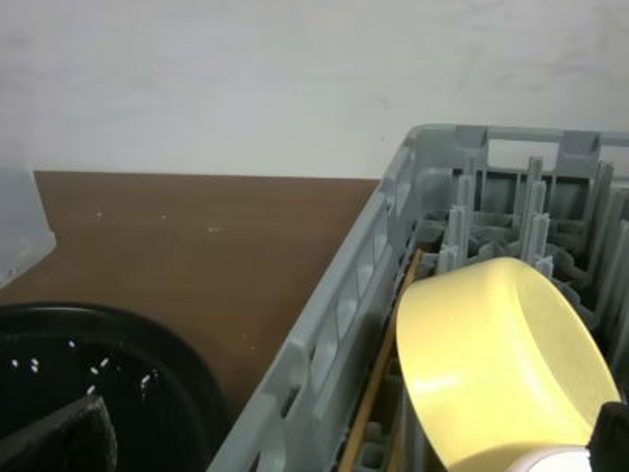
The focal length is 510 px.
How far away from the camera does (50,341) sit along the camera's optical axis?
0.390 m

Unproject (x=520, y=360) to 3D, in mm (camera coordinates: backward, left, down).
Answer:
(-179, -75, 45)

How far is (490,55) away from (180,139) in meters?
0.392

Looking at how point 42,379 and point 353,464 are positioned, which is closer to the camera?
point 353,464

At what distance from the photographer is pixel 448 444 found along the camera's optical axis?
0.592 ft

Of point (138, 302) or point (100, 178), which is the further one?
point (100, 178)

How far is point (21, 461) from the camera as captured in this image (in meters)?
0.072

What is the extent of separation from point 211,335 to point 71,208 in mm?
327

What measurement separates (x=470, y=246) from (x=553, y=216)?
3.35 inches

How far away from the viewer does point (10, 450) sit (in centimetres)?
7.2

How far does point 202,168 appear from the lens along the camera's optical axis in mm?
680

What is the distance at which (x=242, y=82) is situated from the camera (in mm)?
612

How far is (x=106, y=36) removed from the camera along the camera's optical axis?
2.034ft

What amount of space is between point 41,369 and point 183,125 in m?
0.373

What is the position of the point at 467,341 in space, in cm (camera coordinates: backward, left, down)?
(-19.1, -5.9, 4.1)

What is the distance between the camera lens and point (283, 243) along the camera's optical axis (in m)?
0.509

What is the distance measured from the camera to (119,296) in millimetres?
450

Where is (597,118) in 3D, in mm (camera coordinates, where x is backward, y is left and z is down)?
(-542, -315, -131)

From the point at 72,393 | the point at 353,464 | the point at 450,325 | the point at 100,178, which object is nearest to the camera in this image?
the point at 450,325

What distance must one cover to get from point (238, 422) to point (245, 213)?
39.8 cm

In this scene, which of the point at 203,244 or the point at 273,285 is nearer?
the point at 273,285

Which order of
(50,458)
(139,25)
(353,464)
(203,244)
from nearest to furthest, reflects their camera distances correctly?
(50,458), (353,464), (203,244), (139,25)

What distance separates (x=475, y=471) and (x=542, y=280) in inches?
3.68
